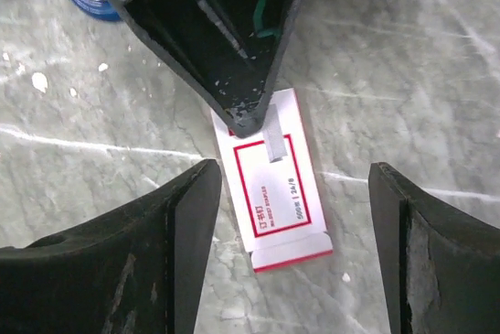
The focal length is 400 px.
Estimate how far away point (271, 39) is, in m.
0.151
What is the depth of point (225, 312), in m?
0.190
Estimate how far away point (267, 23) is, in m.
0.147
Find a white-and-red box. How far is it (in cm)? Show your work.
Position in the image: (274, 191)
Edge pixels: (230, 191), (312, 171)
Apparent size = sqrt((312 - 230)^2 + (191 - 171)^2) = 84 px
Real size: about 3.9 cm
Depth = focal length * real size / apparent size = 400 * 3.9 / 84 = 18.6 cm
